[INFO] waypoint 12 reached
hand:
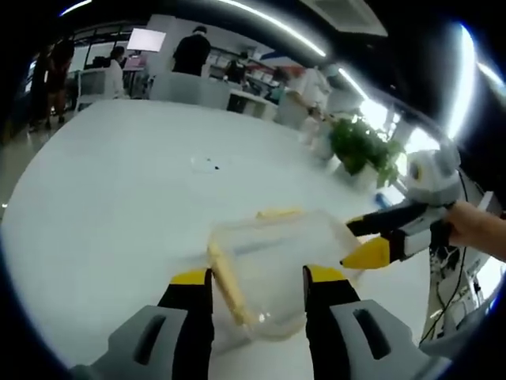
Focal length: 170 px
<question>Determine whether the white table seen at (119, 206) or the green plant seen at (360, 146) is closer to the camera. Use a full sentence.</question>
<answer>When the white table seen at (119, 206) and the green plant seen at (360, 146) are compared by distance to the camera, the closer is the white table.</answer>
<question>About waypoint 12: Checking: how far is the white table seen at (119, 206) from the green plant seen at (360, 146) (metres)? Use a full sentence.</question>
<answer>The vector from the white table seen at (119, 206) to the green plant seen at (360, 146) has a length of 0.701 m.</answer>
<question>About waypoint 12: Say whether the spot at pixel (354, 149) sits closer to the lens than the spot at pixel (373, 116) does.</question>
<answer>yes</answer>
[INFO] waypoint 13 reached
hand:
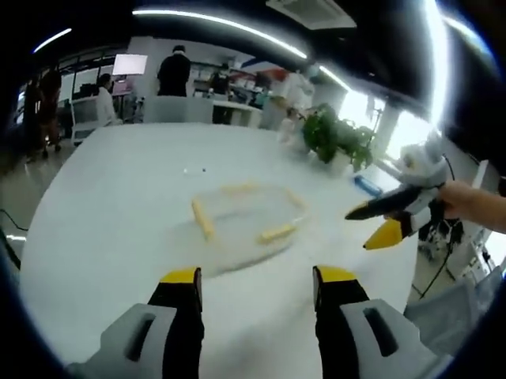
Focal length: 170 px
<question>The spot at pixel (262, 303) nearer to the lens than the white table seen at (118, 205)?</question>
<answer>yes</answer>
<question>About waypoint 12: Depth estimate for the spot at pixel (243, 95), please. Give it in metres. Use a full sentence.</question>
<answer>The camera sees the spot at pixel (243, 95) at a depth of 2.645 m.</answer>
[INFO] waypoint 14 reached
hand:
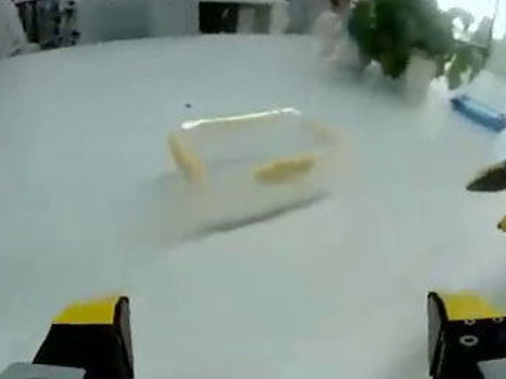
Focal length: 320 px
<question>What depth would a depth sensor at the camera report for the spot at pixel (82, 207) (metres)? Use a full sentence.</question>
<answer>Seen from the camera, the spot at pixel (82, 207) lies at a depth of 0.319 m.</answer>
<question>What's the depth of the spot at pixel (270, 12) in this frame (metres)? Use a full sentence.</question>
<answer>The estimated depth of the spot at pixel (270, 12) from the camera is 3.037 m.</answer>
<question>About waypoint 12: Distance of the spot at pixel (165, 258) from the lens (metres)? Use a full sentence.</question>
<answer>Judging by eye, the spot at pixel (165, 258) is 0.155 m from the camera.</answer>
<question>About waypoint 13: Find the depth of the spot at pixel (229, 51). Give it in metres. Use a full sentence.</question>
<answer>The z-distance from the camera to the spot at pixel (229, 51) is 3.713 m.</answer>
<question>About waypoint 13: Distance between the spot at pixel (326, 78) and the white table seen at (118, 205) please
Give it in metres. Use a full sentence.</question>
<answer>The Euclidean distance from the spot at pixel (326, 78) to the white table seen at (118, 205) measures 6.217 m.</answer>
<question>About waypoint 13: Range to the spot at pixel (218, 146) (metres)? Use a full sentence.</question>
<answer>Judging by eye, the spot at pixel (218, 146) is 0.645 m from the camera.</answer>
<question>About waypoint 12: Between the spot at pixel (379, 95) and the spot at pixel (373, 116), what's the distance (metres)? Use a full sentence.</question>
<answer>distance from the spot at pixel (379, 95) to the spot at pixel (373, 116) is roughly 0.734 m</answer>
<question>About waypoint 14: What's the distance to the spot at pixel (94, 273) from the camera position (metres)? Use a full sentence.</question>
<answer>The depth of the spot at pixel (94, 273) is 0.258 m.</answer>
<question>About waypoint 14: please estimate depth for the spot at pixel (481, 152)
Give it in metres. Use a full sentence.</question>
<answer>Along the camera's viewing axis, the spot at pixel (481, 152) is 0.527 m out.</answer>
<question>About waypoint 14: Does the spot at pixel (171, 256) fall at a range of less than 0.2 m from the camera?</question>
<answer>no</answer>
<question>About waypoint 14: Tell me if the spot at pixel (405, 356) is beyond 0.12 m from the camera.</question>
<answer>yes</answer>
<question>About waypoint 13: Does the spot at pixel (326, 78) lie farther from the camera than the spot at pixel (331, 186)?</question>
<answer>yes</answer>
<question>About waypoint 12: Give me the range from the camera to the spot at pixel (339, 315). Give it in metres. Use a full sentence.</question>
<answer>Along the camera's viewing axis, the spot at pixel (339, 315) is 0.048 m out.</answer>
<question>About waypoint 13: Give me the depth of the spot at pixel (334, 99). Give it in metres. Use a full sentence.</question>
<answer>The distance between the lens and the spot at pixel (334, 99) is 4.584 m.</answer>
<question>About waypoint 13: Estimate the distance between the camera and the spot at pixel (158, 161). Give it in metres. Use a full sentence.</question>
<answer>The distance from the camera to the spot at pixel (158, 161) is 0.423 m.</answer>
